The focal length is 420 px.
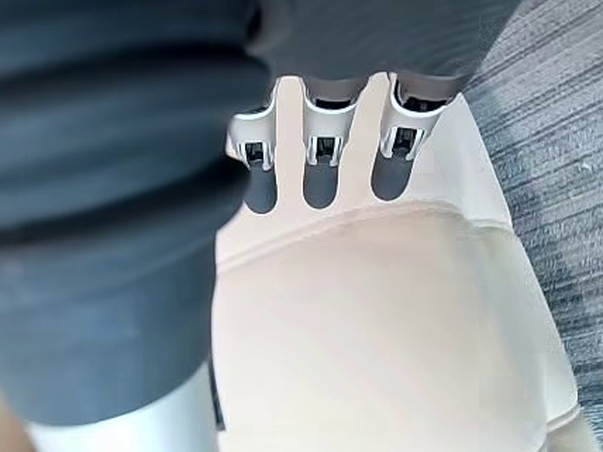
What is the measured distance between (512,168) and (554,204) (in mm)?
69

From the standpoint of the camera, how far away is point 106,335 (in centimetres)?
6.1

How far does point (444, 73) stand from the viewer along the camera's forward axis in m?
0.09

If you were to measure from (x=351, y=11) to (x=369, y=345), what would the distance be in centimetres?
25.2

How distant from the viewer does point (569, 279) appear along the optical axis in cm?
52.6

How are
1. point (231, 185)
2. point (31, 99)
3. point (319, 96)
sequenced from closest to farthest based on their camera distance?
1. point (31, 99)
2. point (231, 185)
3. point (319, 96)

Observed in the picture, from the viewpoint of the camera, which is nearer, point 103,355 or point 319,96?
point 103,355

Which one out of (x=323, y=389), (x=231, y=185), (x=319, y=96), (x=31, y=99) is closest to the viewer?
(x=31, y=99)

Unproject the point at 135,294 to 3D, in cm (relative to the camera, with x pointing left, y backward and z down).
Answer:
(2.4, -6.0, 1.0)

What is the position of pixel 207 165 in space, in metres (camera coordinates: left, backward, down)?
(0.014, -0.062, -0.009)

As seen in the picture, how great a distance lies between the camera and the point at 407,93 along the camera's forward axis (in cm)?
12.8

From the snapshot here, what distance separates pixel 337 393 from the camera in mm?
285

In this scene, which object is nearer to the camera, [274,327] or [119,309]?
[119,309]

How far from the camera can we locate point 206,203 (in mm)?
62

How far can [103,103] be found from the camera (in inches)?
1.88

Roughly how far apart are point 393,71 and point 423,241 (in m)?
0.24

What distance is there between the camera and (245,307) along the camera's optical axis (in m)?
0.33

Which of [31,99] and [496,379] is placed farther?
[496,379]

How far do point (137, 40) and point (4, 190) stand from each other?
0.077 feet

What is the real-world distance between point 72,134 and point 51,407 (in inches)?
1.73

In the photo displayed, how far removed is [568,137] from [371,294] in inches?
15.60

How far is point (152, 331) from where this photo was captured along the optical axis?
0.06 meters

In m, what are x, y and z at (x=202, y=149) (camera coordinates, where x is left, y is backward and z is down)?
(0.014, -0.060, -0.011)
